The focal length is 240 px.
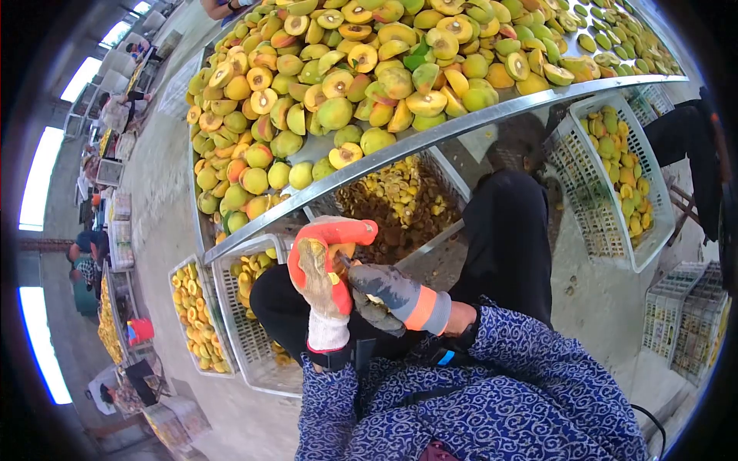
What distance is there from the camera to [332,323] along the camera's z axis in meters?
0.29

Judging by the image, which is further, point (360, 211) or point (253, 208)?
point (360, 211)

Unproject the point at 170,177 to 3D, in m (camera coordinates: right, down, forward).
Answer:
(-1.484, -0.430, 1.174)

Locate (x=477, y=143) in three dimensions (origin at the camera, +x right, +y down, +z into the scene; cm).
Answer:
(35.6, -33.3, 74.0)

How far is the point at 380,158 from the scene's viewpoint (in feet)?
1.22

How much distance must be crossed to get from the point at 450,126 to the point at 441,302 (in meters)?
0.27

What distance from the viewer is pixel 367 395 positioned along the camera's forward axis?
355 millimetres

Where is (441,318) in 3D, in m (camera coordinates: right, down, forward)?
(0.078, 0.100, 0.271)

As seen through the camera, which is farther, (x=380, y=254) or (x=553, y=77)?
(x=380, y=254)

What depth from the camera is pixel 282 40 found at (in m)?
0.33

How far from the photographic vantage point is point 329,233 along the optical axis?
247 mm

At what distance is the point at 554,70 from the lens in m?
0.27

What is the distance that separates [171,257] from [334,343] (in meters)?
1.65

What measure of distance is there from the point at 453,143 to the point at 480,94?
0.47m

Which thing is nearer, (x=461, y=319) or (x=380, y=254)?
(x=461, y=319)

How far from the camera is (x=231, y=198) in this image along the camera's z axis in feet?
1.49

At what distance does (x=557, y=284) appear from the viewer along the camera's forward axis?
65.8 cm

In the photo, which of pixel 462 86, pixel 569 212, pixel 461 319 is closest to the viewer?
pixel 461 319

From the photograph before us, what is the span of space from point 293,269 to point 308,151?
1.006ft

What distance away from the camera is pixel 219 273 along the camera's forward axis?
71.4 cm

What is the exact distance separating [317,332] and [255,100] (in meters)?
0.46

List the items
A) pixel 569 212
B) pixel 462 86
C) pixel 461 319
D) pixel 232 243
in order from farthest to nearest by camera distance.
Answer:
pixel 569 212 → pixel 232 243 → pixel 462 86 → pixel 461 319

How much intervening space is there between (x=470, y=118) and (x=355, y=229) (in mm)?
271
